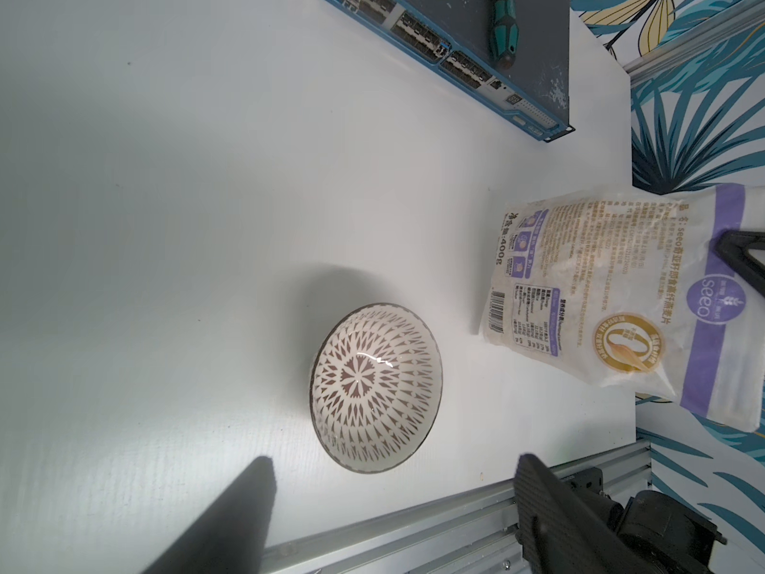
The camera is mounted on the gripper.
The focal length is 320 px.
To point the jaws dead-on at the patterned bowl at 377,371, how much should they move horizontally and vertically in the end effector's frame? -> 14 mm to the left, 103 mm down
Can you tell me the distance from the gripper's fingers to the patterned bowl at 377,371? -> 190 mm
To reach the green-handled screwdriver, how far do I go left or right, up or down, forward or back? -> 116 mm to the right, 155 mm up, 345 mm forward
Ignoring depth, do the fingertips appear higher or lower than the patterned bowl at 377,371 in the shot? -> lower
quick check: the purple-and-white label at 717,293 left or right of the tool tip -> right
